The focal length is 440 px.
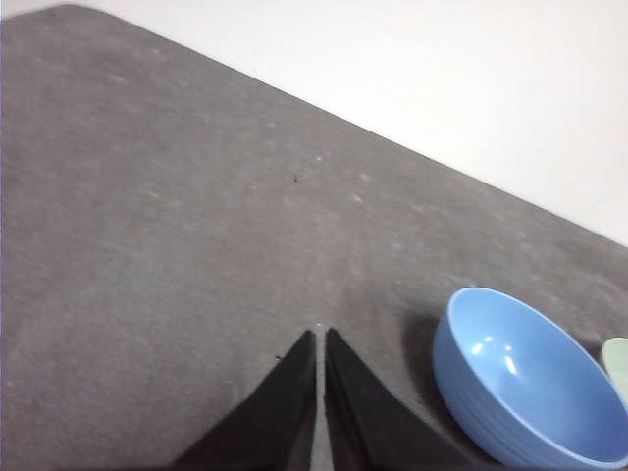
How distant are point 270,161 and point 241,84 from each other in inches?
8.25

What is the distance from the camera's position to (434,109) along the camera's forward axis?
71.1cm

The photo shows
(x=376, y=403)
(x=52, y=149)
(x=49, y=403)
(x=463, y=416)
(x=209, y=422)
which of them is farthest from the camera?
(x=52, y=149)

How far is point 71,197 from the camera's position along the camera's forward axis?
299mm

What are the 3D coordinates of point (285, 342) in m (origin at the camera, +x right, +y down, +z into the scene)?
(-0.023, 0.068, 0.282)

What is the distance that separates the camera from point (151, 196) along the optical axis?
0.34 metres

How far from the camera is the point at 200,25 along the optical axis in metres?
0.63

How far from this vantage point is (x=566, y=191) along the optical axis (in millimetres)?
808

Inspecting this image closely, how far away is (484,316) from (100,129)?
35.0 cm

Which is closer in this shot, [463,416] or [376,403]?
[376,403]

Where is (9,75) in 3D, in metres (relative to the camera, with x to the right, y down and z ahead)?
(-0.269, -0.139, 0.384)

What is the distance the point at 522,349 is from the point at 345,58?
486 mm

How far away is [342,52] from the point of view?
0.66 meters

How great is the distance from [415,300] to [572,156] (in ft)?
1.80

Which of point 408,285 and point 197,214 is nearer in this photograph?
point 197,214

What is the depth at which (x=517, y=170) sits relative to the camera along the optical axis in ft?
2.56

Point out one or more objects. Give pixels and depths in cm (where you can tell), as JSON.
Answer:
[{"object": "green plate", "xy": [617, 362]}, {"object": "desk", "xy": [178, 246], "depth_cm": 30.8}, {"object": "blue bowl", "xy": [530, 384], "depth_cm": 33.4}]

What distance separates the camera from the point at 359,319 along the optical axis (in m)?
0.33
